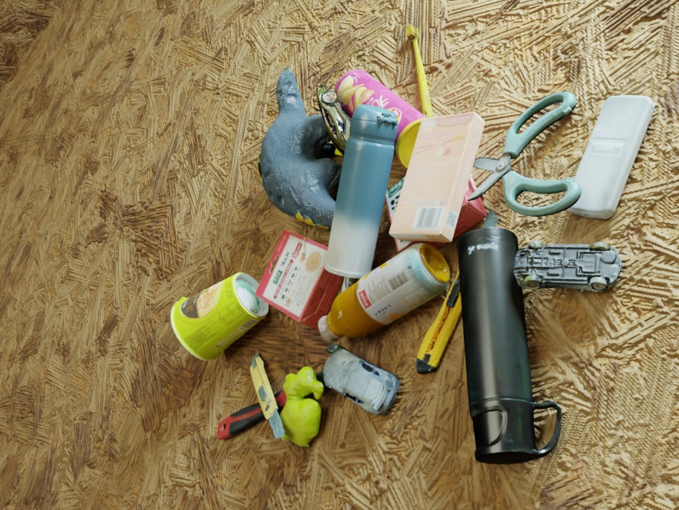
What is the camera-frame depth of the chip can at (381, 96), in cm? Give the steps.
Edges: (338, 79), (413, 149)
Physical span across the line of sight ~ 14.5 cm
Apparent span = sqrt((413 - 338)**2 + (149 - 79)**2) = 103 px
Focal length ~ 710 px
Depth = focal length * physical span / apparent span = 710 * 14.5 / 103 = 100.0 cm
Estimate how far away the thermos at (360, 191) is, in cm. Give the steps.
Edges: (378, 107), (345, 277)
Physical span across the line of sight ~ 22.6 cm
Apparent span = sqrt((378 - 345)**2 + (277 - 107)**2) = 173 px
Depth = focal length * physical span / apparent span = 710 * 22.6 / 173 = 92.8 cm
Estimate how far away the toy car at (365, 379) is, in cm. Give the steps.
Edges: (324, 363), (395, 400)
Physical span across the line of sight ~ 10.0 cm
Apparent span = sqrt((395 - 324)**2 + (400 - 363)**2) = 80 px
Depth = focal length * physical span / apparent span = 710 * 10.0 / 80 = 88.8 cm
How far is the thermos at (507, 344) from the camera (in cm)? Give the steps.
Edges: (488, 226), (522, 461)
Physical span across the line of sight ~ 24.9 cm
Apparent span = sqrt((522 - 488)**2 + (461 - 226)**2) = 237 px
Depth = focal length * physical span / apparent span = 710 * 24.9 / 237 = 74.6 cm
